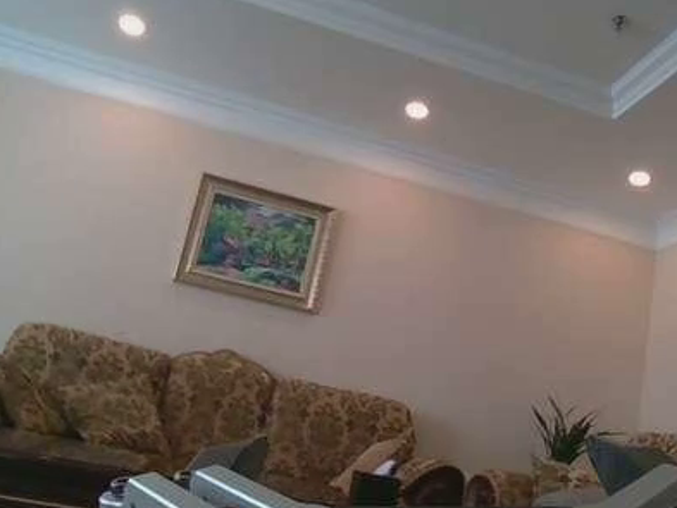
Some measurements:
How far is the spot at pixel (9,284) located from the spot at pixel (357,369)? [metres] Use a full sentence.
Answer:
The distance separating the spot at pixel (9,284) and the spot at pixel (357,369) is roughly 1.88 metres.
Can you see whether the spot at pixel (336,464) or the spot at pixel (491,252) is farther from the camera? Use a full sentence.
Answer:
Given the spot at pixel (336,464) and the spot at pixel (491,252), the farther one from the lens is the spot at pixel (491,252).
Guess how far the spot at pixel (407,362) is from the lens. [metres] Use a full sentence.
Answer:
The picture puts the spot at pixel (407,362) at a depth of 3.90 metres.
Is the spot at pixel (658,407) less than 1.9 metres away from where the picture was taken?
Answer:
no
